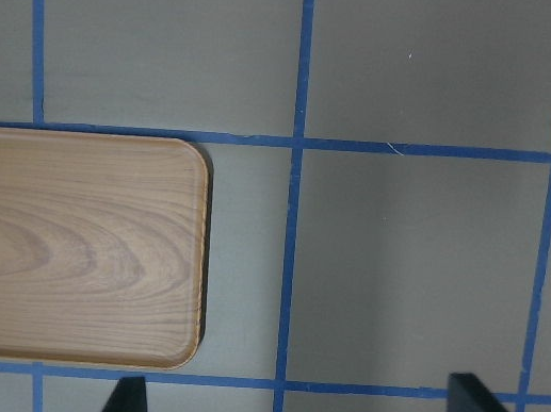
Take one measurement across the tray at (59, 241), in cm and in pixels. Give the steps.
Real size ≈ 22.7 cm
Edges: (48, 359), (62, 132)
Size in the image = √((62 − 48)² + (359 − 132)²) = 227 px
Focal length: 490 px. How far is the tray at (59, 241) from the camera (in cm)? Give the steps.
Depth = focal length × real size ÷ size in the image = 490 × 22.7 ÷ 227 = 49.0 cm
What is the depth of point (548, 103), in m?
0.460
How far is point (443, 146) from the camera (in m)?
0.466
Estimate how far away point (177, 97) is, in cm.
46.3
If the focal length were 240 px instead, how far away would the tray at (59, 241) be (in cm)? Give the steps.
Depth = focal length × real size ÷ size in the image = 240 × 22.7 ÷ 227 = 24.0 cm
